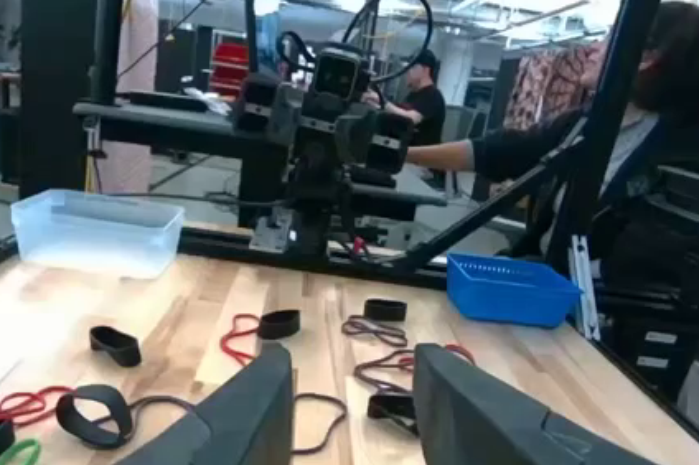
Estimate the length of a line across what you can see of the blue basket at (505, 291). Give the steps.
Physical size ≈ 15.4 cm
Opposite edges: (449, 284), (577, 298)
Apparent size = sqrt((577 - 449)^2 + (298 - 284)^2) = 129 px
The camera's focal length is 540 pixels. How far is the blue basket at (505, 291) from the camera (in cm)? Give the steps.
Depth = focal length * physical size / apparent size = 540 * 15.4 / 129 = 64.5 cm
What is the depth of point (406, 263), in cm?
76.0
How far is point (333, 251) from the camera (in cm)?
79.6
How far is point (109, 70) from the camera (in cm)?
109.1
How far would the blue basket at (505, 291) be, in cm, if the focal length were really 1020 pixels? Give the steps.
Depth = focal length * physical size / apparent size = 1020 * 15.4 / 129 = 121.8 cm
